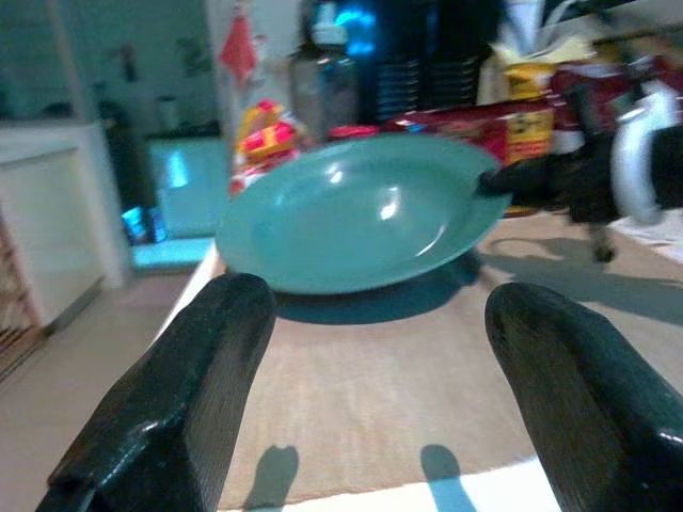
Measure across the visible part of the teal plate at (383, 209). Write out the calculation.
Physical span ~ 20.1 cm
Edges: (217, 243), (476, 191)
Apparent span = sqrt((476 - 217)**2 + (243 - 191)**2) = 264 px
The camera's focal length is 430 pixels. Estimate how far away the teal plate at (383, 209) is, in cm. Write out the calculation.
Depth = focal length * physical span / apparent span = 430 * 20.1 / 264 = 32.7 cm
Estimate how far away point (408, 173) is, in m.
0.38
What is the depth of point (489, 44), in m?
0.61
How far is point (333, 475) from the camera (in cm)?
16.5
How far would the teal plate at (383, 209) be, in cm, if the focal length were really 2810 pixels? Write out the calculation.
Depth = focal length * physical span / apparent span = 2810 * 20.1 / 264 = 213.9 cm
